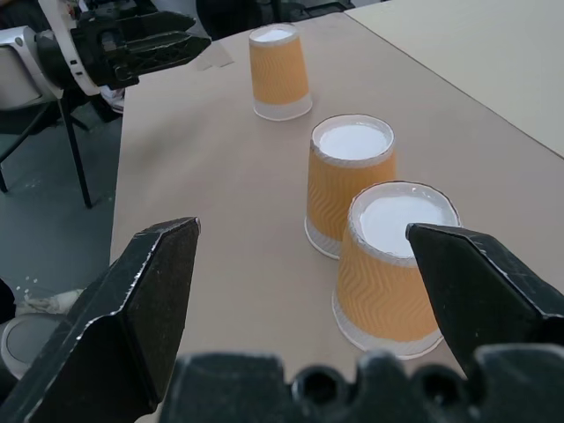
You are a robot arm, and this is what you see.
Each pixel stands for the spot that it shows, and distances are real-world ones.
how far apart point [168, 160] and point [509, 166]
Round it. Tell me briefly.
Just about 0.32 m.
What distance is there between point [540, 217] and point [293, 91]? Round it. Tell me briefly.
About 0.25 m, straight-line.
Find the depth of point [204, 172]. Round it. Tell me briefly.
Roughly 0.34 m.
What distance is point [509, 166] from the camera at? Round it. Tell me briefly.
Roughly 0.29 m from the viewpoint.
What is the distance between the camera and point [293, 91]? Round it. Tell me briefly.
Estimated at 0.37 m.
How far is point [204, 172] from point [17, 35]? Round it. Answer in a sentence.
That's roughly 0.18 m.
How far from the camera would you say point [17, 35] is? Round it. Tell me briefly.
Depth: 0.27 m.
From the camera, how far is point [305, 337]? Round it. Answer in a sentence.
I'd say 0.21 m.
